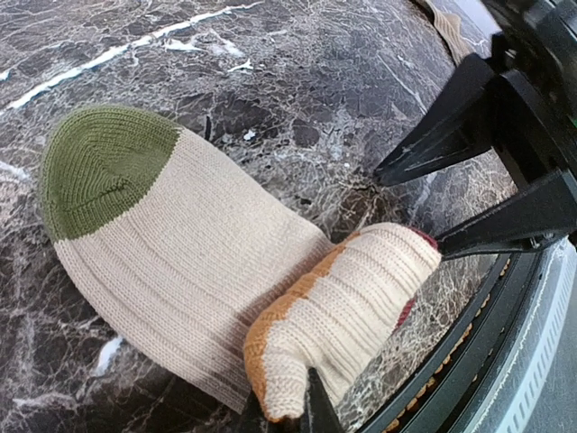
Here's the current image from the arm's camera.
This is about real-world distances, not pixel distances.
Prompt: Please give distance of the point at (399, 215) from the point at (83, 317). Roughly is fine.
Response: 6 inches

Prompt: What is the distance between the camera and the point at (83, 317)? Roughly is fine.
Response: 3 inches

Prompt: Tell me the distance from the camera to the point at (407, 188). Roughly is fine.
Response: 7 inches

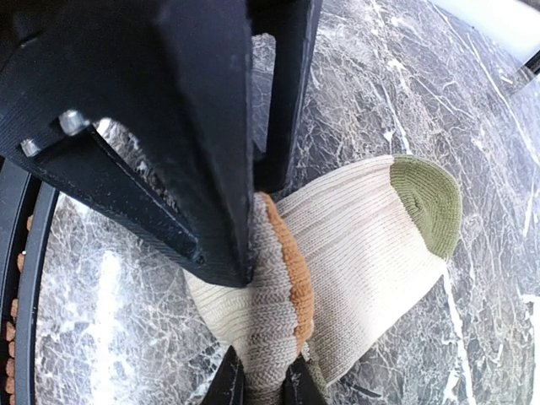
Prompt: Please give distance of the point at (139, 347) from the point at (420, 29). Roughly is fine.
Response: 13 inches

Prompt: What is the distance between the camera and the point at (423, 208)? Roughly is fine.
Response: 5 inches

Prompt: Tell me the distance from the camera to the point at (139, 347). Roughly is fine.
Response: 4 inches

